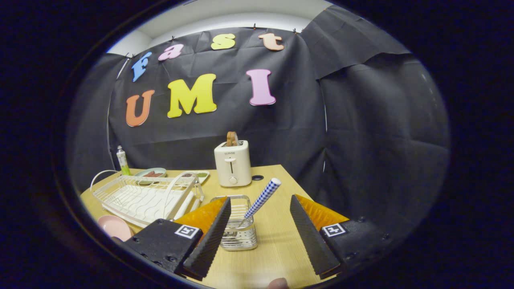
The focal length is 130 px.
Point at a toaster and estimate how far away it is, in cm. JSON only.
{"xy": [233, 163], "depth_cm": 42.9}
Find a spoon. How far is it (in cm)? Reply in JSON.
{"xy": [261, 199], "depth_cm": 15.3}
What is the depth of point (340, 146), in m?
0.683
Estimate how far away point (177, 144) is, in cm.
70.7
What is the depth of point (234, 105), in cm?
74.8
